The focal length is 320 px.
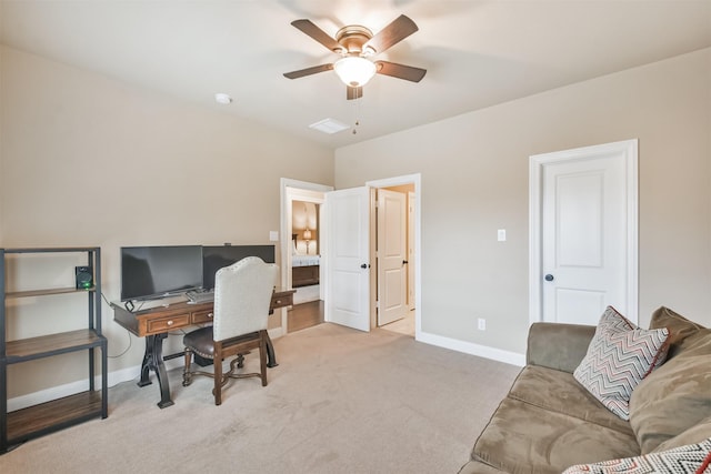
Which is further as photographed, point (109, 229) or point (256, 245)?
point (256, 245)

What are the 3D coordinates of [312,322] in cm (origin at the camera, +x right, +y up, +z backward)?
(-64, -128, -477)

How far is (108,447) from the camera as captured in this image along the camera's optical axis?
6.38 ft

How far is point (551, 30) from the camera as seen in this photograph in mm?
2109

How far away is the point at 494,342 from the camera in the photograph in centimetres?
335

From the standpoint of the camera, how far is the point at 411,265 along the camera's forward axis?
212 inches

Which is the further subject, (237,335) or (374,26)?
(237,335)

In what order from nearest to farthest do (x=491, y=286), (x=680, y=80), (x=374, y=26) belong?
(x=374, y=26), (x=680, y=80), (x=491, y=286)

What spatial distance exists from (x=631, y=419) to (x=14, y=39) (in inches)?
163

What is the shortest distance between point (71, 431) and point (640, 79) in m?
4.92

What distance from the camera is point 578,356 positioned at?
1884mm

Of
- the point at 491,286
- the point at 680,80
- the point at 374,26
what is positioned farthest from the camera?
the point at 491,286

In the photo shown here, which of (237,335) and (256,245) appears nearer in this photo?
(237,335)

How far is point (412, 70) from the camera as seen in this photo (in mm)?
2082

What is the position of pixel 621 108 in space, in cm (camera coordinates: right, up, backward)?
(222, 107, -266)

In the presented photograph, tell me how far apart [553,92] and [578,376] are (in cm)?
252

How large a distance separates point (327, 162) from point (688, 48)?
3.78 m

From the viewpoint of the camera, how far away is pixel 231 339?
8.59 ft

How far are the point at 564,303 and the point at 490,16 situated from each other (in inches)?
99.7

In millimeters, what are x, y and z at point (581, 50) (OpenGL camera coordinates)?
(1653, 1364, -2332)

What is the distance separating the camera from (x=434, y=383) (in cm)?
278

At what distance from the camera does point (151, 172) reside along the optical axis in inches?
118

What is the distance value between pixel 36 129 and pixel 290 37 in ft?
6.76
